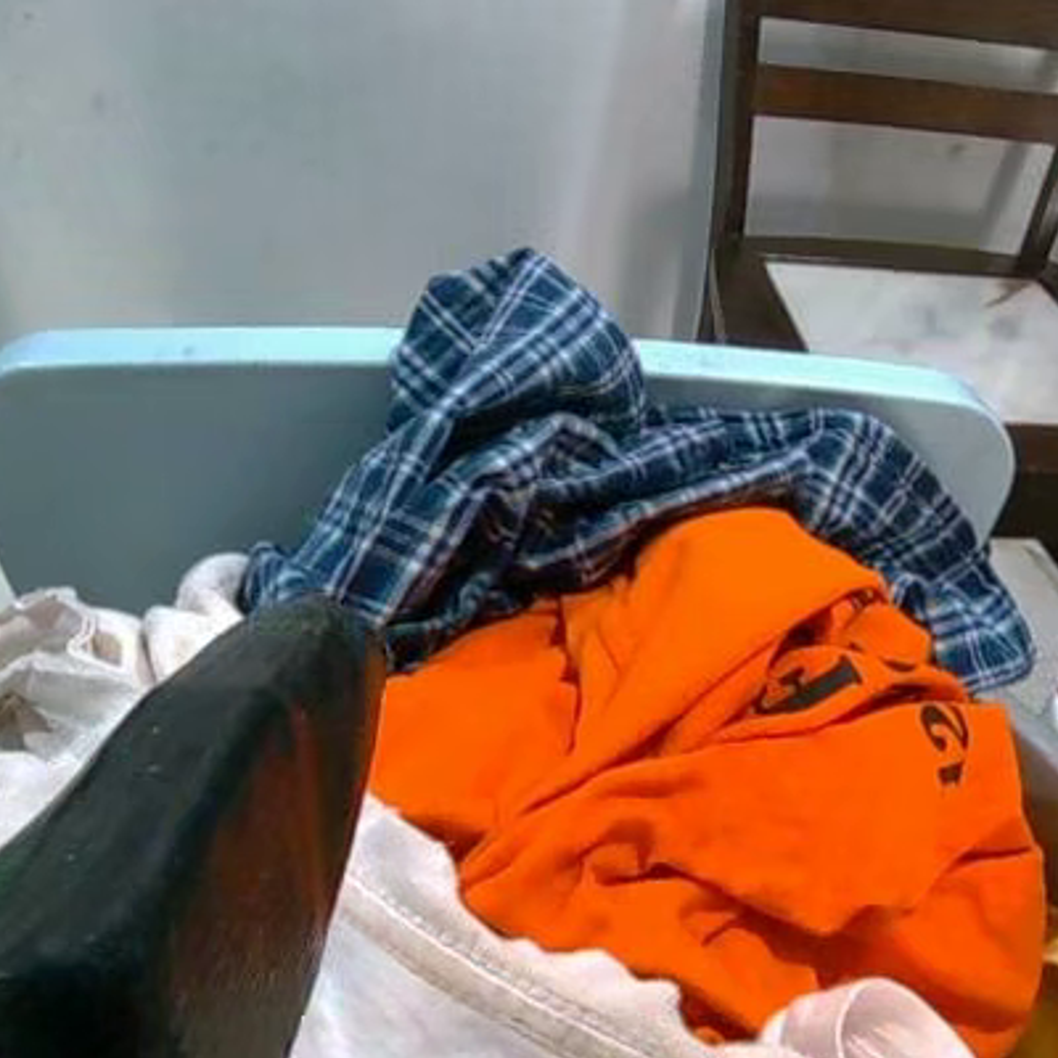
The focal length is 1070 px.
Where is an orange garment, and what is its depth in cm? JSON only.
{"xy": [707, 768], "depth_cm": 22.5}
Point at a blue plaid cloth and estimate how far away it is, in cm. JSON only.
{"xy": [525, 464], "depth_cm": 28.9}
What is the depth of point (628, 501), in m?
0.316
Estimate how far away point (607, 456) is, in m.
0.316
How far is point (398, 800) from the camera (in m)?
0.207
